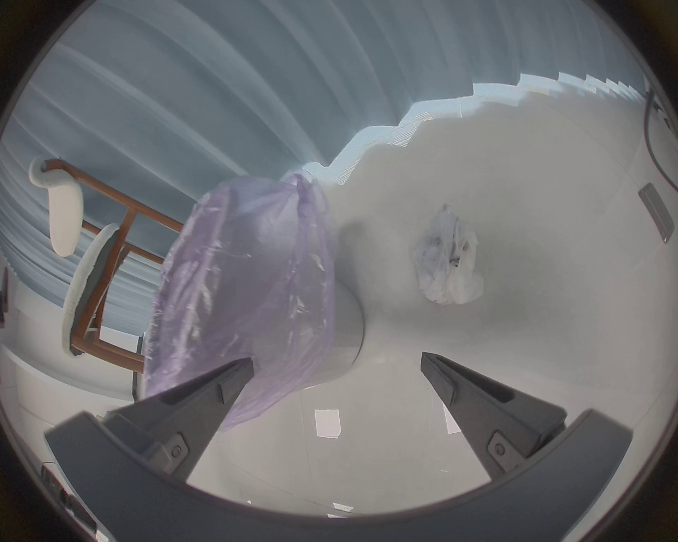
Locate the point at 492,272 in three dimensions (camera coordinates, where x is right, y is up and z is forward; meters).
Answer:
(0.203, -0.001, 0.199)

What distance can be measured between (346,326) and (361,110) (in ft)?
1.758

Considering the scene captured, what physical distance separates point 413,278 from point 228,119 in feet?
1.834

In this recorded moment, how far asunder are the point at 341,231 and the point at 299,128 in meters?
0.272

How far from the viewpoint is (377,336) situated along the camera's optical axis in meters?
0.255

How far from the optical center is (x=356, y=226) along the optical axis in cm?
36.2

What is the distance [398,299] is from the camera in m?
0.262

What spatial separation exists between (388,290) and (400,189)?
200 millimetres

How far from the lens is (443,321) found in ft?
0.689

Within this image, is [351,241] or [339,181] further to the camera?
[339,181]

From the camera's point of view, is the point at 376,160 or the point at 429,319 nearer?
the point at 429,319

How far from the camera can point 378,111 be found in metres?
0.377

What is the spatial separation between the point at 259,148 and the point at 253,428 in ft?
2.214

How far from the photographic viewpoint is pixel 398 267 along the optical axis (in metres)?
0.283

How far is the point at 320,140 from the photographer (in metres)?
0.406

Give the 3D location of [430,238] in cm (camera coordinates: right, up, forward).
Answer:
(11.9, 4.3, 22.2)

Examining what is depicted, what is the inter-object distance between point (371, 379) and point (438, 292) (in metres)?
0.143

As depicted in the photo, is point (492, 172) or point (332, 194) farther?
point (332, 194)

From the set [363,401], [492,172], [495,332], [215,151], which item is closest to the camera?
[495,332]

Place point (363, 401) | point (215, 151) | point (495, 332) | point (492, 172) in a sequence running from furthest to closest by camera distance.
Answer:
point (215, 151), point (492, 172), point (363, 401), point (495, 332)

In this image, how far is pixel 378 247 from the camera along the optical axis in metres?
0.316

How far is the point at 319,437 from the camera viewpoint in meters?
0.215

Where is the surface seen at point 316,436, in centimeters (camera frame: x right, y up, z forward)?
(-3.3, -24.8, 21.7)
